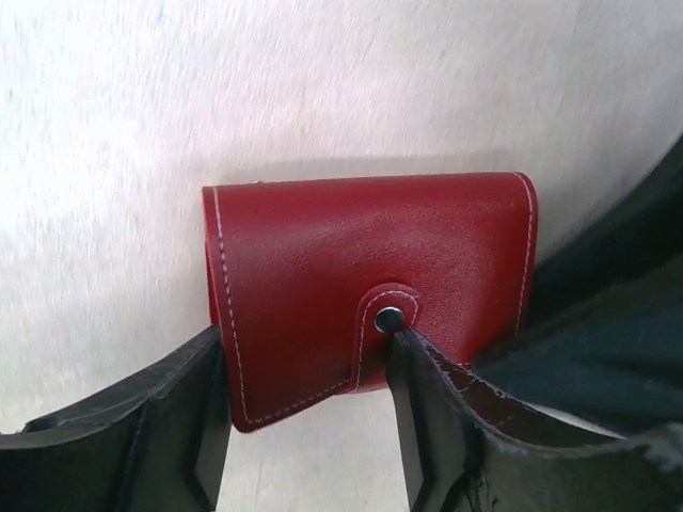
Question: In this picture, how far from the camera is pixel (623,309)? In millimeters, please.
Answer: around 121 millimeters

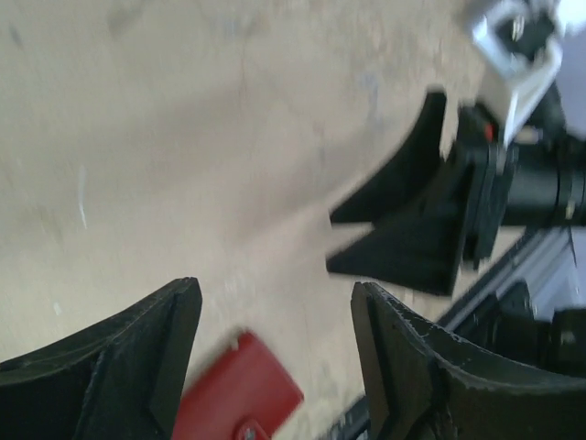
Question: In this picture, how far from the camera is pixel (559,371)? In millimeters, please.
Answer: around 427 millimeters

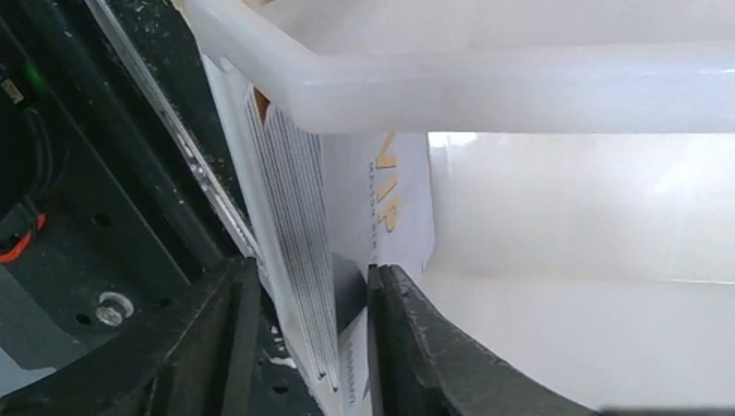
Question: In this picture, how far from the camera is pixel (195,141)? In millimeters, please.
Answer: around 215 millimeters

